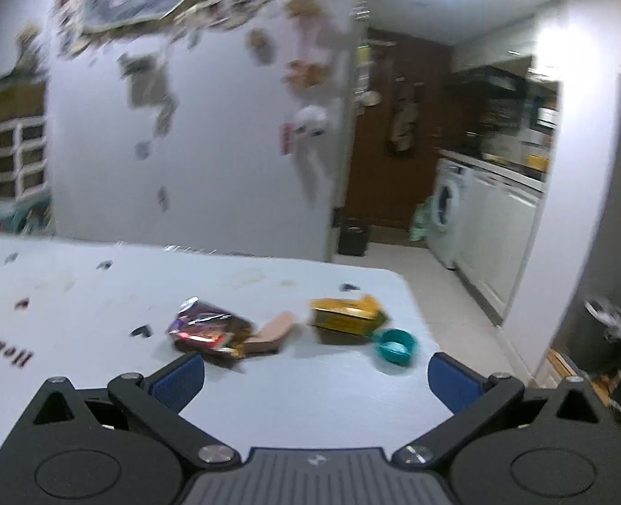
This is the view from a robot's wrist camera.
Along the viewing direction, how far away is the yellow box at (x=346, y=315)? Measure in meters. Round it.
approximately 0.40 meters
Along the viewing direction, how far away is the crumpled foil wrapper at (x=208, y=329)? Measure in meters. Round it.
approximately 0.36 meters
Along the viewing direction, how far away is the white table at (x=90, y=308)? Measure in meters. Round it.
approximately 0.40 meters
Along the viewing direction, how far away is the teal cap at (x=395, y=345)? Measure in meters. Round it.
approximately 0.39 meters
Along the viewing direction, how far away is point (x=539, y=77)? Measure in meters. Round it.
approximately 1.38 meters
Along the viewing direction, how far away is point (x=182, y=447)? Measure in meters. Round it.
approximately 0.06 meters
